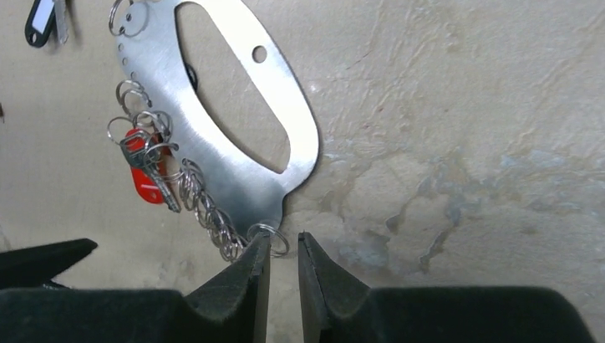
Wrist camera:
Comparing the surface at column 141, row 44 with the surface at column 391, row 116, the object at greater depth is the surface at column 141, row 44.
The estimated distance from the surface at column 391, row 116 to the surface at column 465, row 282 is 75 mm.
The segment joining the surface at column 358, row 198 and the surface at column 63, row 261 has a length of 142 mm.
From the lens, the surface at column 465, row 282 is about 152 mm away.
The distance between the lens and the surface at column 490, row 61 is 134 mm.
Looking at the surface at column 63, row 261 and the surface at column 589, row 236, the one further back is the surface at column 63, row 261.
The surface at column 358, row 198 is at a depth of 166 mm.
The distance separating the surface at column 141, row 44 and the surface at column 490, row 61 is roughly 175 mm.
